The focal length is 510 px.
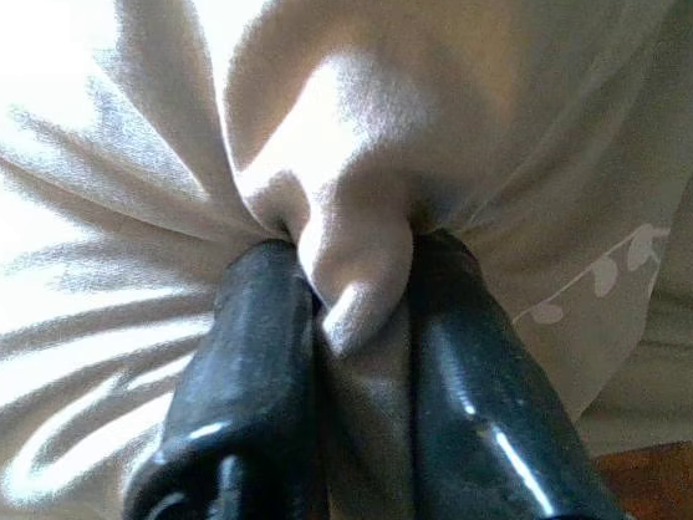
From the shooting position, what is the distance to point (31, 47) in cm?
7.9

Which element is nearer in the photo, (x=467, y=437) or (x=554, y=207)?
(x=467, y=437)

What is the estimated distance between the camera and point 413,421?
0.201 feet

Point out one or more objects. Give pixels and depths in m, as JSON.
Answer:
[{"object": "pillow", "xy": [355, 275], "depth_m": 0.060}]

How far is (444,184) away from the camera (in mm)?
63

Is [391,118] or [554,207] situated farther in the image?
[554,207]

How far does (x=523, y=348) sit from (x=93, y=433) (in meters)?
0.08

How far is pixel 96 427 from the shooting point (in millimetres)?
90

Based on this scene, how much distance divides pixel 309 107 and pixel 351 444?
0.137ft

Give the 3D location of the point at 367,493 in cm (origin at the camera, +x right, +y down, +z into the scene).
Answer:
(0.3, 3.0, 6.4)

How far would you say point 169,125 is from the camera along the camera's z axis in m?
0.07

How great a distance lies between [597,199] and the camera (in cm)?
11.1

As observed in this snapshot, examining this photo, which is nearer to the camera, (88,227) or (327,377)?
(327,377)

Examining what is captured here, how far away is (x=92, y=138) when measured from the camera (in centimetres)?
8.0

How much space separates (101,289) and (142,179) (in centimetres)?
2.5

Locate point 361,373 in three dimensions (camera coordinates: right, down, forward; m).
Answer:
(0.002, 0.014, 0.061)

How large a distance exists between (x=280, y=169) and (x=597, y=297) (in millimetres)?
99

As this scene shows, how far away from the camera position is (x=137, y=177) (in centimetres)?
8.1
